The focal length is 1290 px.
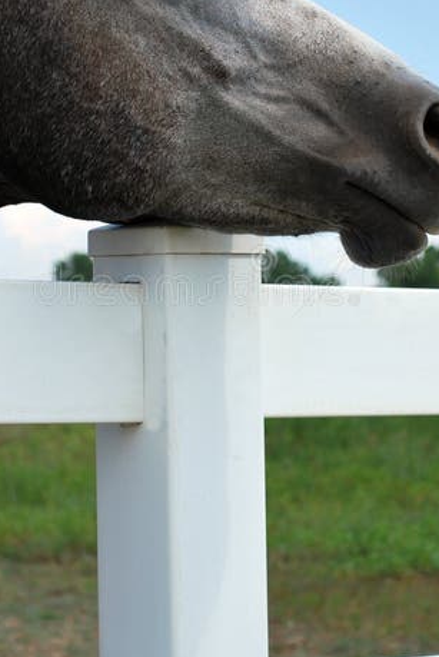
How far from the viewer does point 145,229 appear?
1634mm

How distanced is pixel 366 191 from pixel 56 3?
0.52m

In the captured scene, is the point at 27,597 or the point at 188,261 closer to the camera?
the point at 188,261

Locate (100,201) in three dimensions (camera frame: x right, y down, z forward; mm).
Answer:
(-166, -178, 1790)

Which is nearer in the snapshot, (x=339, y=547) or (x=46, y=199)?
(x=46, y=199)

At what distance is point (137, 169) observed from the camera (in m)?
1.76

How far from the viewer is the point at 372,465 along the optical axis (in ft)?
30.7

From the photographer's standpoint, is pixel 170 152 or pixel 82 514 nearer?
pixel 170 152

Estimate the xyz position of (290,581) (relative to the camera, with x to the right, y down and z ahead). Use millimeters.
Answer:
(377, 1335, 6874)

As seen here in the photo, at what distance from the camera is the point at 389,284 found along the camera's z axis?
94.0 inches

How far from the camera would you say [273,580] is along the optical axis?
6868 mm

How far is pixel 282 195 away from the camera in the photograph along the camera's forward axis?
1769mm

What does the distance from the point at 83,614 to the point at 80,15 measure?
16.2ft

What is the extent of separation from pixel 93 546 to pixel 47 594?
0.86m

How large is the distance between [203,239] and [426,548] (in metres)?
5.87

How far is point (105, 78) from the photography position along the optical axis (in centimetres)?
180

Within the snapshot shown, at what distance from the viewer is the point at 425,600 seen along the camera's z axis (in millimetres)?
6524

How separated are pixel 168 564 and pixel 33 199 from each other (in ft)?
2.22

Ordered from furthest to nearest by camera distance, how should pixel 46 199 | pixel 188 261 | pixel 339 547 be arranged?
pixel 339 547
pixel 46 199
pixel 188 261

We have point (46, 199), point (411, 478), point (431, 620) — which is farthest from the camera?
point (411, 478)

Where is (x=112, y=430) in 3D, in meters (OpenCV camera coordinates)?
(-0.13, 0.13, 1.62)

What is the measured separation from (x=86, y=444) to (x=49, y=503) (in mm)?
1403

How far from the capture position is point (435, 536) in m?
7.64
